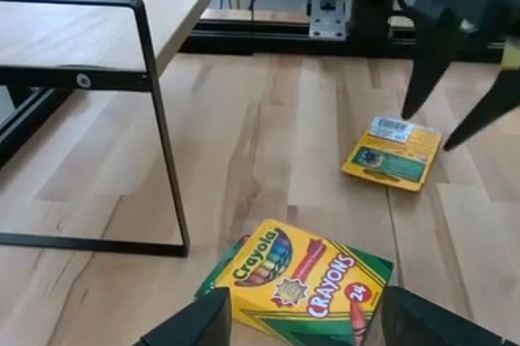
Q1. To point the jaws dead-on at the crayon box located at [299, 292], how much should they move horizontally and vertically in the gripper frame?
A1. right 1 centimetre; down 7 centimetres

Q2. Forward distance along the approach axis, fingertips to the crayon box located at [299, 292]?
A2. 14 centimetres

